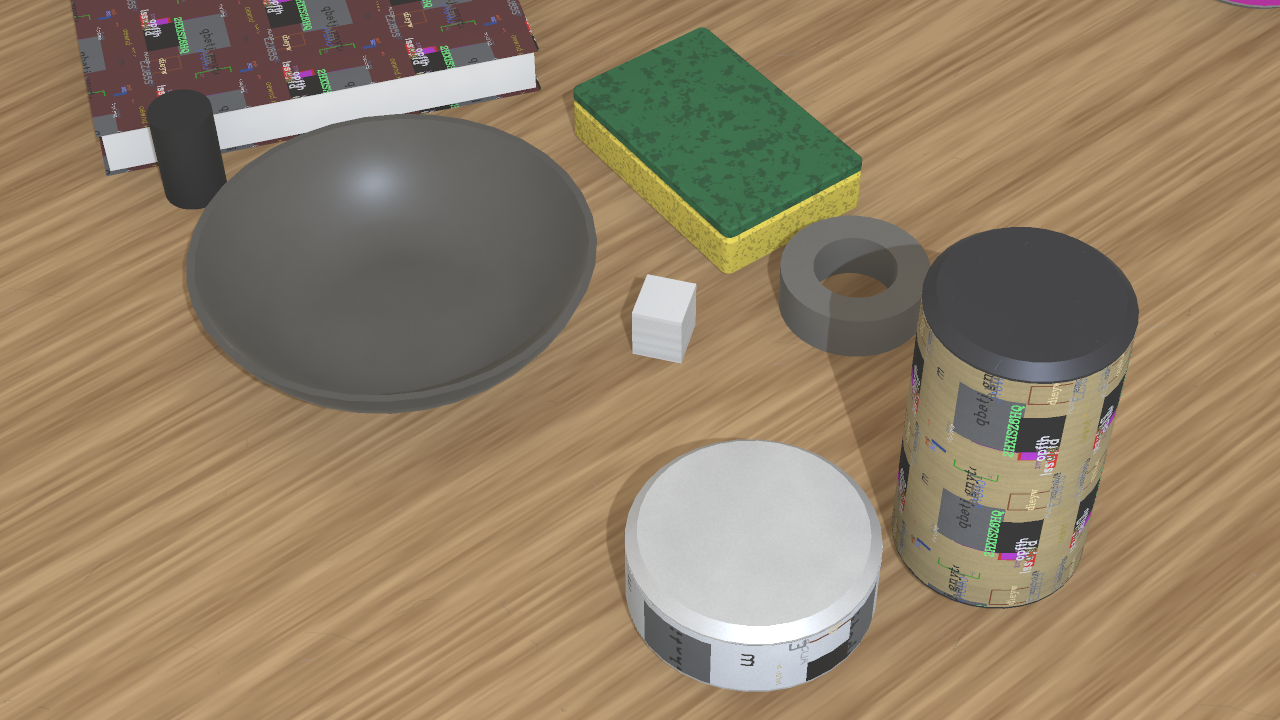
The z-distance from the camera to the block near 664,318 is 31 inches.
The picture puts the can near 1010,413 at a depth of 25 inches.
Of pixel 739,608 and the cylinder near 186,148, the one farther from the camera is the cylinder near 186,148.
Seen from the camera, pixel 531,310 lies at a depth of 31 inches.
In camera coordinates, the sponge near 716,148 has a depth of 33 inches.
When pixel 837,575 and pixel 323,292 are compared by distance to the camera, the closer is pixel 837,575.
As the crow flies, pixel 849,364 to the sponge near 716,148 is 4 inches.
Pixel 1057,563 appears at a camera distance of 27 inches.
